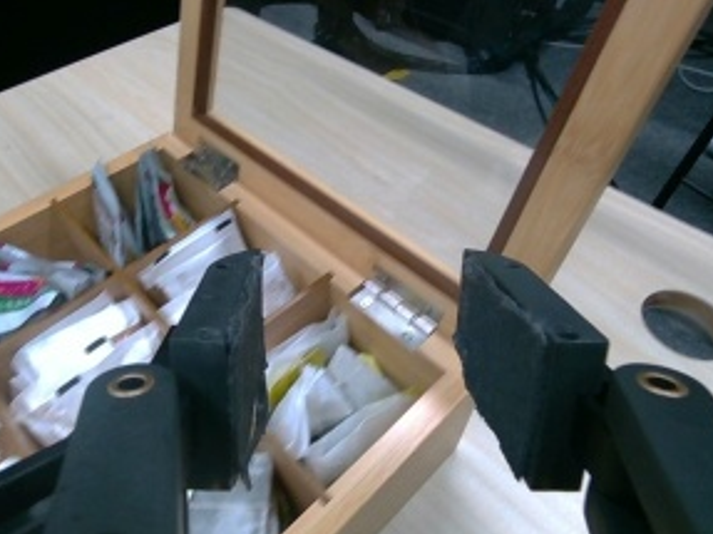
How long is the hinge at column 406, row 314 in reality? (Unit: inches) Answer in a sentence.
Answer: Taking its longest dimension, the hinge at column 406, row 314 measures about 1.5 in.
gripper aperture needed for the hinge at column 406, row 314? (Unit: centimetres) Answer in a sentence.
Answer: The real width of the hinge at column 406, row 314 is roughly 2.0 cm.
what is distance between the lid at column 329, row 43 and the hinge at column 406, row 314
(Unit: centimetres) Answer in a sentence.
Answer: The 3D distance between the lid at column 329, row 43 and the hinge at column 406, row 314 comes to 12.4 cm.
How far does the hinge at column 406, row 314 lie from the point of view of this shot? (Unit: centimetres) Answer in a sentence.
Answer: From the lens, the hinge at column 406, row 314 is about 23.4 cm away.
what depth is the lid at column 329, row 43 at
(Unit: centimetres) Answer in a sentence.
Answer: From where the picture was taken, the lid at column 329, row 43 is about 23.8 cm away.
